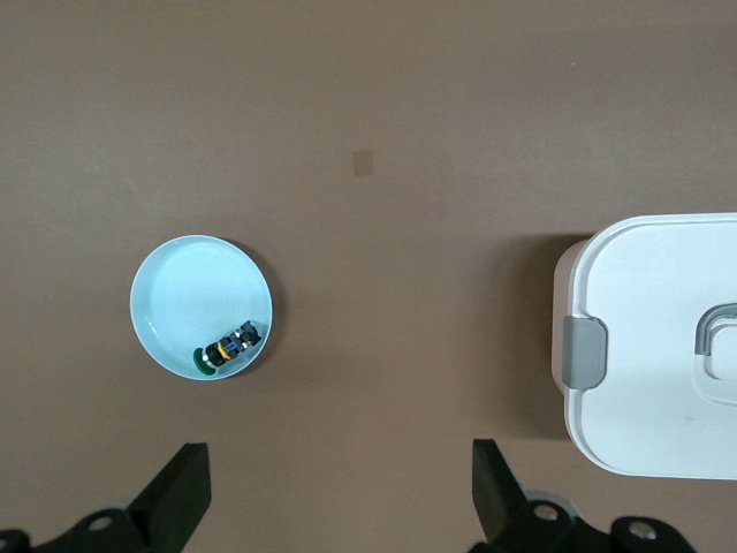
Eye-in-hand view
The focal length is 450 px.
<question>The white box at <656, 347> or the light blue plate at <184, 303>, which one's closer?</question>
<answer>white box</answer>
<question>Give the depth of pixel <367, 354> relative to the camera. Report lengths in inches. Digits only.</question>
<answer>22.2</answer>
<question>I'd like the distance from the camera to the small black switch at <230, 347>. Report lengths in inches. Digits only.</question>
<answer>21.1</answer>
